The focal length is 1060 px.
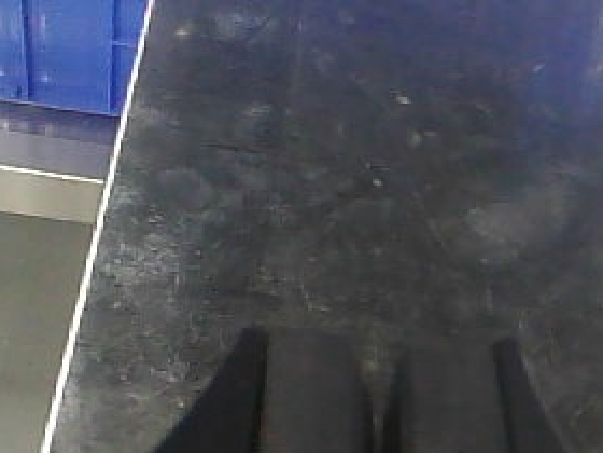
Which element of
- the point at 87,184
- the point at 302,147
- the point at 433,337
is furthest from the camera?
the point at 87,184

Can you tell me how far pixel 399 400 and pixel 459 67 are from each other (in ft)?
0.984

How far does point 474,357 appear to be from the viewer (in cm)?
10.7

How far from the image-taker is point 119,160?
33.8 cm

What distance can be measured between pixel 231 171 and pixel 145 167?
2.7 centimetres

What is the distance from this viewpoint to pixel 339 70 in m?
0.377

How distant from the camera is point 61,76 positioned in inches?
32.59

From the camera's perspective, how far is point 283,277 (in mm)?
321

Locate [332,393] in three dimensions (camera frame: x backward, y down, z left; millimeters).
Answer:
(-103, 16, -3)

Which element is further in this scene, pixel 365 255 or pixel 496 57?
pixel 496 57

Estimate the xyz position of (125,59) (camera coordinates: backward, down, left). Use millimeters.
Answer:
(-806, -126, 132)

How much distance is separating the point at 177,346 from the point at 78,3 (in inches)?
20.20

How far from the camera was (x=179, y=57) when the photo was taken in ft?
1.207

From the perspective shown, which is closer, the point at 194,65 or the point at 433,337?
the point at 433,337

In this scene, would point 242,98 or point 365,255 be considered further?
point 242,98

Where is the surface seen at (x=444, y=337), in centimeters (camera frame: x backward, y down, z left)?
(-31.8, 3.3, -4.3)

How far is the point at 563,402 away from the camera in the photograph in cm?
31.2

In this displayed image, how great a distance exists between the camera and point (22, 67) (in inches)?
32.38

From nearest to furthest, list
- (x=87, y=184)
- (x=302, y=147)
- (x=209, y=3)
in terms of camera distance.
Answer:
(x=302, y=147) → (x=209, y=3) → (x=87, y=184)

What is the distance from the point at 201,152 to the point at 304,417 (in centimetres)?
25.1

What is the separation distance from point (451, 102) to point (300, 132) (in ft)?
0.193

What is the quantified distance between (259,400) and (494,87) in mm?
299

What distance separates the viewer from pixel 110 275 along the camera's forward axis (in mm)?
314
